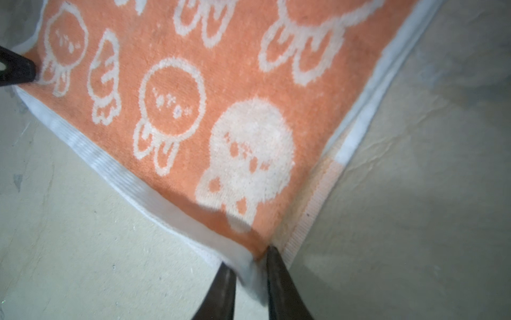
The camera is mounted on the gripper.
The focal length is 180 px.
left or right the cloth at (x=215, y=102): left
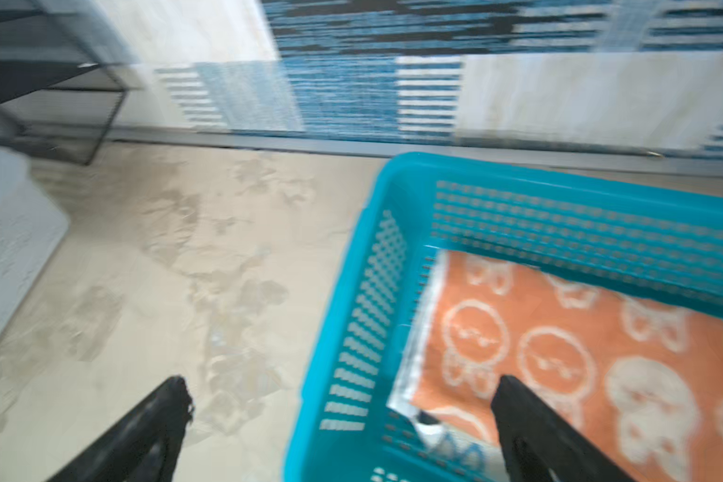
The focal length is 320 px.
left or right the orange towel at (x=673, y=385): right
